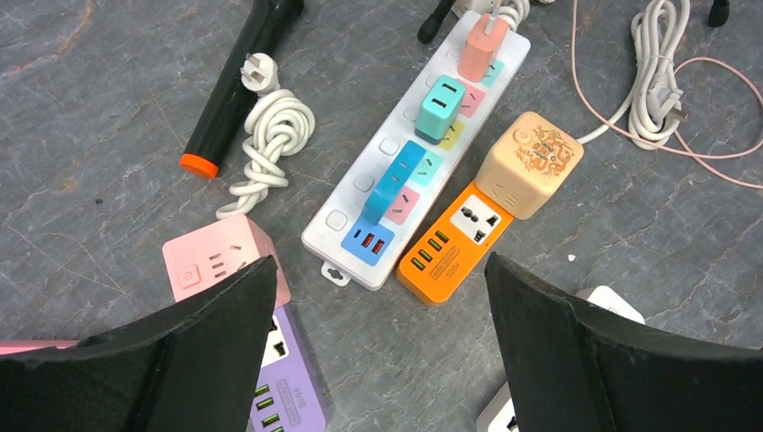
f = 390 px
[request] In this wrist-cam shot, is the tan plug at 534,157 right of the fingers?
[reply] yes
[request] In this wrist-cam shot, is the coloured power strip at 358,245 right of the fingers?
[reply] no
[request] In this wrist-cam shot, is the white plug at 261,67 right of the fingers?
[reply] no
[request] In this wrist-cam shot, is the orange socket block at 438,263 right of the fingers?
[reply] yes
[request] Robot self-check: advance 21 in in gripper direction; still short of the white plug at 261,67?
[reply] no
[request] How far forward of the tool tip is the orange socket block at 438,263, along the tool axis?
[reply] 9.5 cm
